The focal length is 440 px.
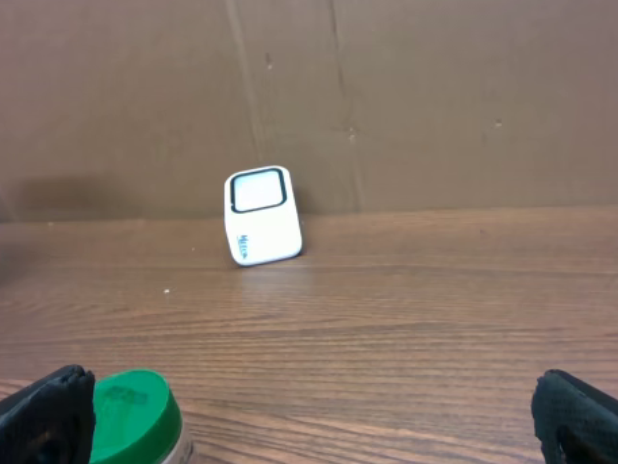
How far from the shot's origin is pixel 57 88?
74.1 cm

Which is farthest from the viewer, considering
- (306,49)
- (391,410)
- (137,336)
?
(306,49)

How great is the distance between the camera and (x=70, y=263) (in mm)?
667

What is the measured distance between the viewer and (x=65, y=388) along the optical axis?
0.086 meters

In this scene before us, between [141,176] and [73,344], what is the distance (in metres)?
0.371

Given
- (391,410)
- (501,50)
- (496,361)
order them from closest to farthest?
(391,410)
(496,361)
(501,50)

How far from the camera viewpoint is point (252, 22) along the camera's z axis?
584 mm

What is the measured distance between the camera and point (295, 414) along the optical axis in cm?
32.9

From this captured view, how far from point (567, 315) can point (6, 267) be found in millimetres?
767

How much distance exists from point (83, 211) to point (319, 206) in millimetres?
483

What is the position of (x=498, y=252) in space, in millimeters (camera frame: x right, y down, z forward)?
(213, 23, 485)

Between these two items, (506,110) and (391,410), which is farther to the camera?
(506,110)

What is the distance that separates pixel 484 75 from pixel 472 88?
0.020 metres

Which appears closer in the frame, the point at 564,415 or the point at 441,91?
the point at 564,415

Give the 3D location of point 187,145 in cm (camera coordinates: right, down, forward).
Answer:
(-19.3, -13.8, 70.6)

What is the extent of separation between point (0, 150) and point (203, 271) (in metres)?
0.573

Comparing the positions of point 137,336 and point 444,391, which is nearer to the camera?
point 444,391

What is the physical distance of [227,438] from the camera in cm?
32.0

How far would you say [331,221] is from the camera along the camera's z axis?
0.643m

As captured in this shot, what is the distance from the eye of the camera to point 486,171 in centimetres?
56.9

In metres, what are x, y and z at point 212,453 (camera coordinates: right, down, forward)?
(-0.067, 0.157, 0.312)

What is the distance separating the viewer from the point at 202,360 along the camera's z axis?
1.335ft

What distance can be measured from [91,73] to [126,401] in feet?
2.032
